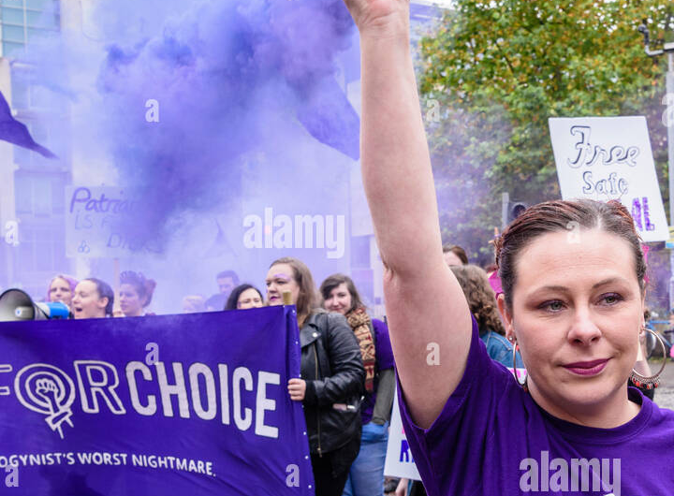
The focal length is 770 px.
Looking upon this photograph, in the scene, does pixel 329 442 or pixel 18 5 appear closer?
pixel 329 442

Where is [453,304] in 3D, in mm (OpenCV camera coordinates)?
(175, 87, 1173)

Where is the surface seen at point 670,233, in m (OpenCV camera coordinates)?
(5.73, -0.24, 13.59)

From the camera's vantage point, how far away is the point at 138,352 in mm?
4160

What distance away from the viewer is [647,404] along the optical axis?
4.31 ft

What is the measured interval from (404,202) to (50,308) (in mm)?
5579

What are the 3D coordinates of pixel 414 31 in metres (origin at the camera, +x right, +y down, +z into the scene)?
(2.09, -5.94, 21.52)

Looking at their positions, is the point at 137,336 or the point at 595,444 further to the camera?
the point at 137,336

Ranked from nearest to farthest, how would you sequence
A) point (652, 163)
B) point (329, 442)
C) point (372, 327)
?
point (329, 442)
point (372, 327)
point (652, 163)

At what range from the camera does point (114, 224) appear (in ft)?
40.6

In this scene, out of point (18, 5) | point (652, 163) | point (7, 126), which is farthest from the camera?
point (18, 5)

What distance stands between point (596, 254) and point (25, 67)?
14.8 metres

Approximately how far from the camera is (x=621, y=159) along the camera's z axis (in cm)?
576

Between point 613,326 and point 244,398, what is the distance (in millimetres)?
3007

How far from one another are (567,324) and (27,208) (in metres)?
28.3

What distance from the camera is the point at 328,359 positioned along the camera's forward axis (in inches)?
170

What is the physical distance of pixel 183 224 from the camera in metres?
14.4

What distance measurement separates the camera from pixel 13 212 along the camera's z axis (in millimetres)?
24837

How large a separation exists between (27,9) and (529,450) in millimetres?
16163

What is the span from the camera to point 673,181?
15932mm

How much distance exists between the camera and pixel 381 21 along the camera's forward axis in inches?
45.0

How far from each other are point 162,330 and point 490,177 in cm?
1649

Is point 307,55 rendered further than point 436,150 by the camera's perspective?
No
